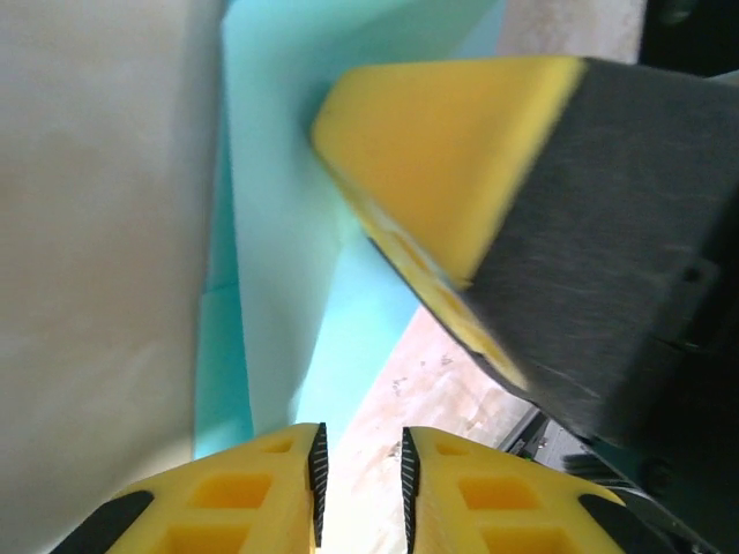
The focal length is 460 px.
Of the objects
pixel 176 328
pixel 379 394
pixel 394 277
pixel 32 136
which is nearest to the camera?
pixel 32 136

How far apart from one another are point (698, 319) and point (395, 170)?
0.055 m

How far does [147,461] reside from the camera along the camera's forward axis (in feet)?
0.288

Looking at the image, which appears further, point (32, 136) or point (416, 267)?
point (416, 267)

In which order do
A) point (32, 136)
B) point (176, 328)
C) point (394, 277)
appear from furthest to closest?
point (394, 277) > point (176, 328) > point (32, 136)

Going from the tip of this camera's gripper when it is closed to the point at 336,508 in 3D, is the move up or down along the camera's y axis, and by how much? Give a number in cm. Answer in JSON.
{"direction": "down", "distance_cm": 4.9}

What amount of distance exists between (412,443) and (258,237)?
0.160ft

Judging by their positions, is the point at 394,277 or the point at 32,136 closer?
the point at 32,136

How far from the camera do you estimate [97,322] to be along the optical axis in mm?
70

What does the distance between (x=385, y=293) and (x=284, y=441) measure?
63 millimetres

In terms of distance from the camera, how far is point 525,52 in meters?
0.151

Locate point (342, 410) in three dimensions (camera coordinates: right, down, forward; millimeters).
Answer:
(-6, 41, 142)

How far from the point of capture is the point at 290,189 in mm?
91

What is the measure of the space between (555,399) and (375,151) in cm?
4.7

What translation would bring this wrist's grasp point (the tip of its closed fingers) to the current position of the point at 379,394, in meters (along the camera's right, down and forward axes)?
(0.005, 0.005, 0.064)

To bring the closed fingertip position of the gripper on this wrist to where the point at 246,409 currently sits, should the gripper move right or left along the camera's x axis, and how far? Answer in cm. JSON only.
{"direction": "left", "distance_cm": 2.8}

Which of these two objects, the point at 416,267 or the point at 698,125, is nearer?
the point at 698,125

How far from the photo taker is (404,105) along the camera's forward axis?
72 millimetres

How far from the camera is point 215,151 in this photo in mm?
75

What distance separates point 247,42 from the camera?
72 mm

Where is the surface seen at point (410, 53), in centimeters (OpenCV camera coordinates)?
(1.1, -5.3, 10.4)

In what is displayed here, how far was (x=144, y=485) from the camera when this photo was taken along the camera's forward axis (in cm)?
6.6

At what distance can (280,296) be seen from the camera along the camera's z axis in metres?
0.100

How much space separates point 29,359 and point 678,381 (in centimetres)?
10.3

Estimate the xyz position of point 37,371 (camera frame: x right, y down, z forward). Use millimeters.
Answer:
(-48, 13, 66)

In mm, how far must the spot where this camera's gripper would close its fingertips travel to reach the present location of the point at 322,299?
37
